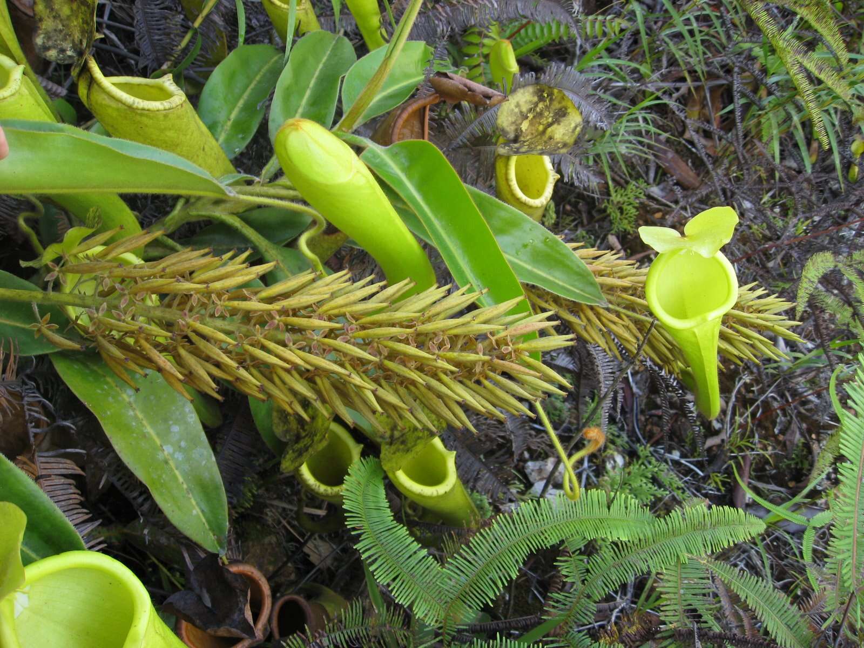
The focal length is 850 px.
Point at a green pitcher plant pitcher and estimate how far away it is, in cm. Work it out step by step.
Position in the image: (695, 294)
Edges: (691, 220), (700, 411)
Size in pixels = √((700 − 691)² + (411 − 220)²) = 191 px
Physical size ≈ 11.0 cm
Distance = focal length × physical size ÷ size in pixels = 850 × 11.0 ÷ 191 = 49.0 cm
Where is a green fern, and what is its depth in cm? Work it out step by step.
Position in the image: (480, 552)
Edges: (361, 555), (649, 526)
Size in pixels = √((649 − 361)² + (555 − 526)²) = 289 px
Physical size ≈ 16.3 cm
Distance = focal length × physical size ÷ size in pixels = 850 × 16.3 ÷ 289 = 47.9 cm
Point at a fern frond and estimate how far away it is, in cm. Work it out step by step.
Position in the image: (660, 551)
Edges: (553, 600), (747, 513)
Size in pixels = √((747 − 553)² + (600 − 513)²) = 213 px
Physical size ≈ 12.2 cm
Distance = focal length × physical size ÷ size in pixels = 850 × 12.2 ÷ 213 = 48.7 cm
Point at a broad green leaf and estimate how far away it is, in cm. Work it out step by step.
Position in the image: (518, 257)
Edges: (390, 192), (604, 301)
Size in pixels = √((604 − 390)² + (301 − 192)²) = 240 px
Physical size ≈ 14.3 cm
Distance = focal length × physical size ÷ size in pixels = 850 × 14.3 ÷ 240 = 50.6 cm
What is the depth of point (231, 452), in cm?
54.1
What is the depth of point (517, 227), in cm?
51.7
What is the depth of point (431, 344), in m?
0.407
